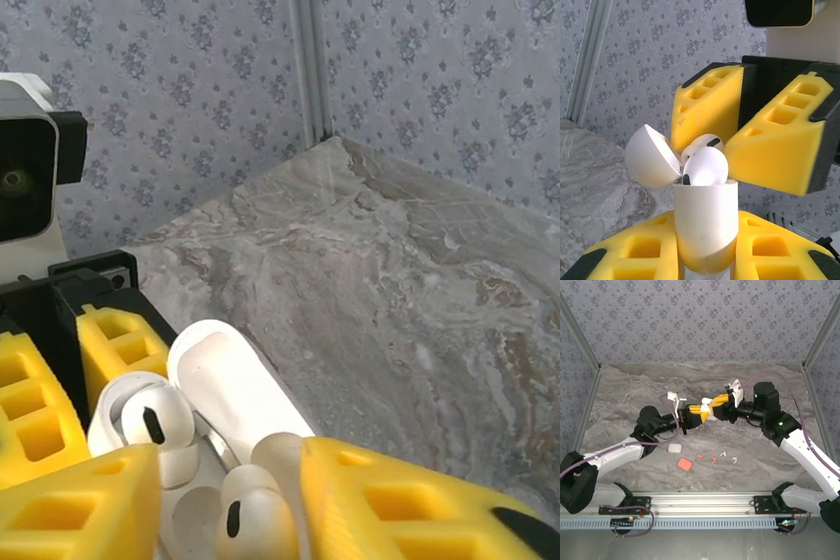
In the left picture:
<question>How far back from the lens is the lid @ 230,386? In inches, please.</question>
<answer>4 in.</answer>
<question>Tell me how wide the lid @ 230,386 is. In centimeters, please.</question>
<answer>2 cm.</answer>
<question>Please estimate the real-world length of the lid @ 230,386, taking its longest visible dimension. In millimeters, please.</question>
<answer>31 mm.</answer>
